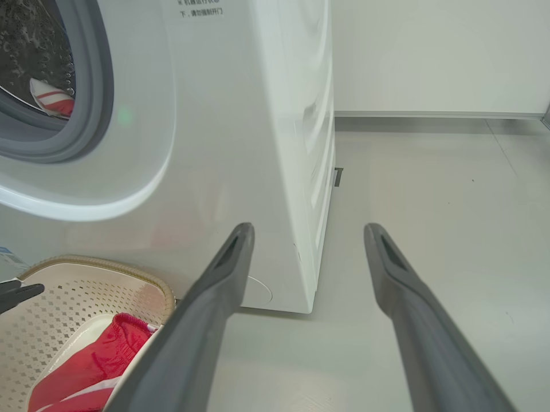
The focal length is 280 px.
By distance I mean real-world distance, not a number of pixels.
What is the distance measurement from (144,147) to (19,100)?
24.3cm

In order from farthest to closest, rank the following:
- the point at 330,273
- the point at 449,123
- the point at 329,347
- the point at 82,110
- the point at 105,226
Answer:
the point at 449,123, the point at 330,273, the point at 329,347, the point at 105,226, the point at 82,110

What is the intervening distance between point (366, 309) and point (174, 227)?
12.05 inches

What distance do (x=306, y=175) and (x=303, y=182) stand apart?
16mm

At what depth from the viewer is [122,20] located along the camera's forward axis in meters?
0.197

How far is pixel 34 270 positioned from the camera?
0.412 metres

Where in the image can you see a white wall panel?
(447, 57)

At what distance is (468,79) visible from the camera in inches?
25.11

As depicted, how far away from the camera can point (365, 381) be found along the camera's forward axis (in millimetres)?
356

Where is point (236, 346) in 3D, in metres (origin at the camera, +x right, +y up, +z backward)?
(-0.055, -0.205, -0.417)

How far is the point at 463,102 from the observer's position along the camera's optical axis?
681 mm

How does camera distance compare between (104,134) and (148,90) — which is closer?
(148,90)

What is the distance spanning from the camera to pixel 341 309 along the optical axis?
434mm

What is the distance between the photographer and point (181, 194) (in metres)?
0.283

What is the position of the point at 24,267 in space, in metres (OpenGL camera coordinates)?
(-0.433, -0.107, -0.506)

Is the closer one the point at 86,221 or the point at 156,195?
the point at 156,195

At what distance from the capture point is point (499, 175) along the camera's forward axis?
608mm

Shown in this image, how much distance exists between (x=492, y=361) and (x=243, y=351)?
34.1cm
